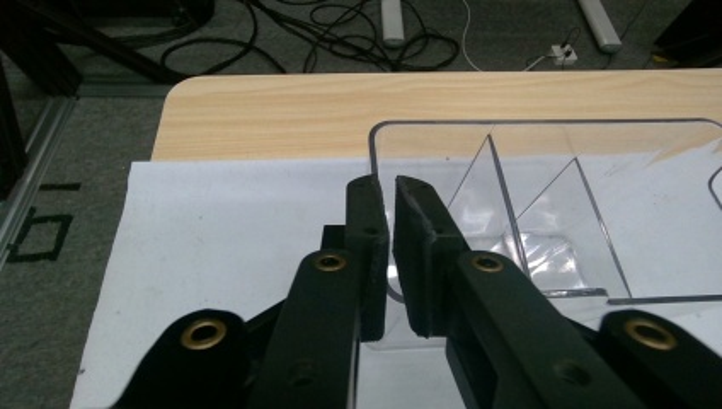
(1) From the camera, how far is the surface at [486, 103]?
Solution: 28.3 cm
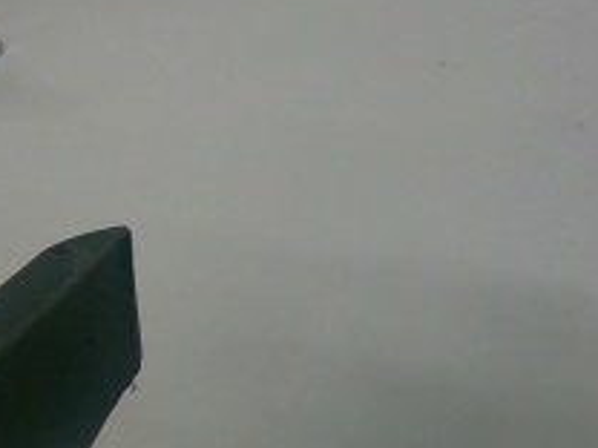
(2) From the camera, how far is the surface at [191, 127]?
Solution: 21.9 cm
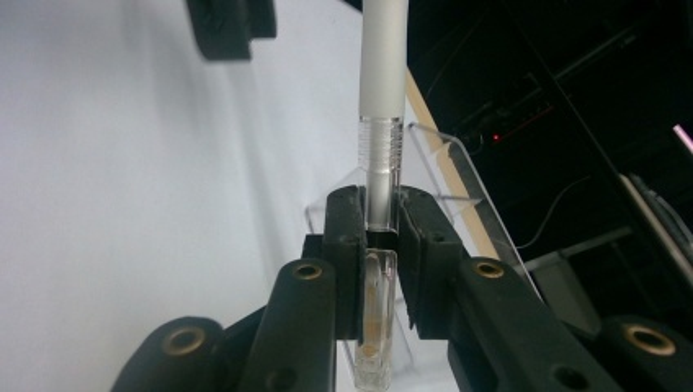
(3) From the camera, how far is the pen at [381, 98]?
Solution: 9.4 cm
